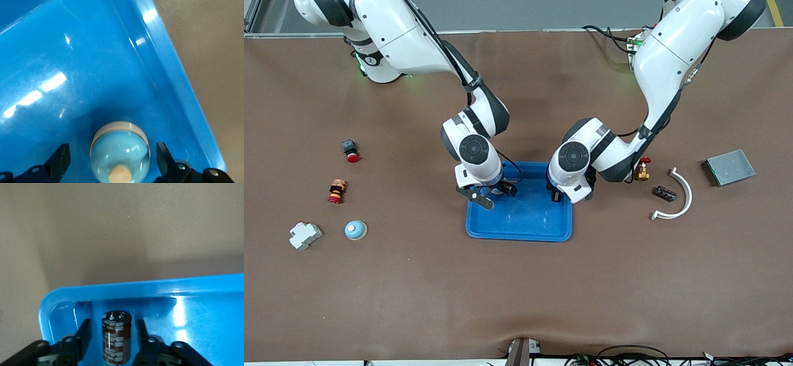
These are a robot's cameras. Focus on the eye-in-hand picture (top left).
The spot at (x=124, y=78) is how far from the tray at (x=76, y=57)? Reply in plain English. It comes to 0.051 m.
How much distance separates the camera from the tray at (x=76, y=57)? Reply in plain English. Approximately 0.143 m.
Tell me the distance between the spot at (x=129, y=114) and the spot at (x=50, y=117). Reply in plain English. Best guess: 0.084 m.
